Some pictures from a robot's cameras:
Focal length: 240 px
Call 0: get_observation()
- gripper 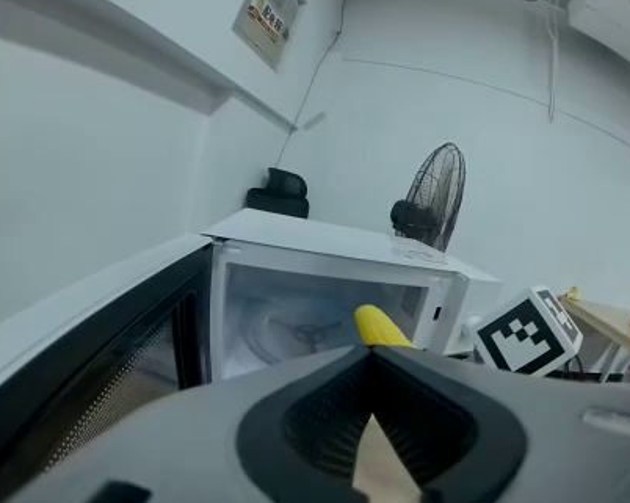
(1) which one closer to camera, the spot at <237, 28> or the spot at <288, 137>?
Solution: The spot at <237, 28>.
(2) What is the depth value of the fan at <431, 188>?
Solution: 0.977 meters.
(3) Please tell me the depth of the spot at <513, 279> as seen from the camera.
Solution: 1.303 meters.
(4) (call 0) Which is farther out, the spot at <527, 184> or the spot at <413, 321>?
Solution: The spot at <527, 184>.
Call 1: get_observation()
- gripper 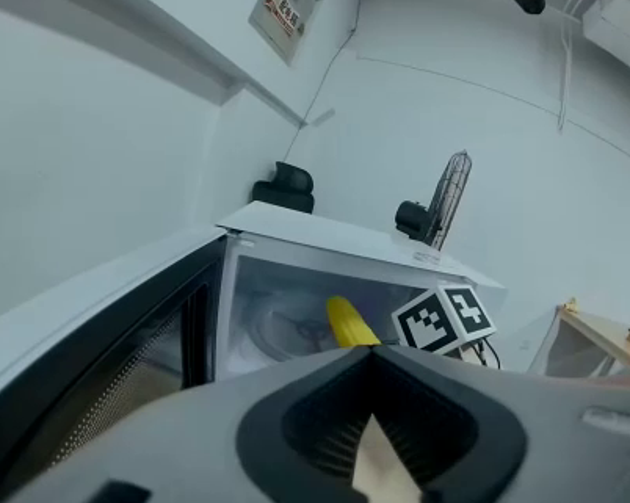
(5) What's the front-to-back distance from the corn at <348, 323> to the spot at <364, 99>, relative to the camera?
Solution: 1.102 meters.
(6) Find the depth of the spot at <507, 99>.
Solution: 1.090 meters.
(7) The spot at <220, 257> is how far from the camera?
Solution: 0.244 meters.
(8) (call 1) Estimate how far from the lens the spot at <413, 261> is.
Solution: 0.327 meters.
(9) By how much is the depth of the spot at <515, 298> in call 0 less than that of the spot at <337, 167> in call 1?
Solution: 1.447 meters.
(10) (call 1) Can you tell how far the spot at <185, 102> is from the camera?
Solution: 0.871 meters.
